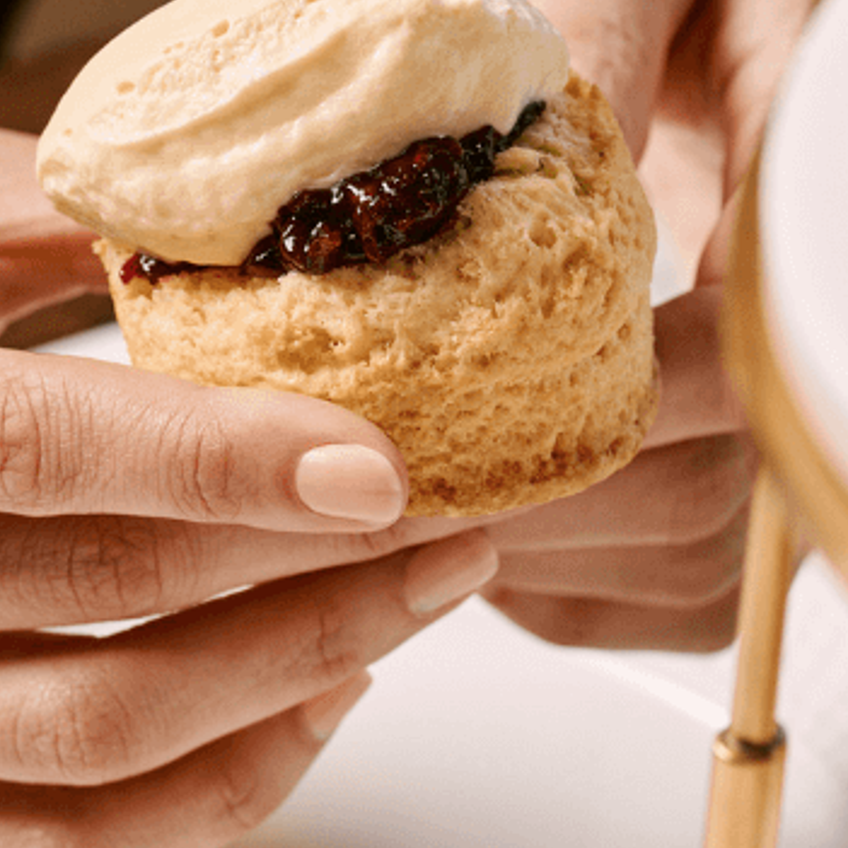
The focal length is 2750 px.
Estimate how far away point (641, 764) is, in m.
0.36
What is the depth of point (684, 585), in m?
0.36
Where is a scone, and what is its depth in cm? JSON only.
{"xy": [378, 206], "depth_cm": 24.3}
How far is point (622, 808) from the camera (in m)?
0.35
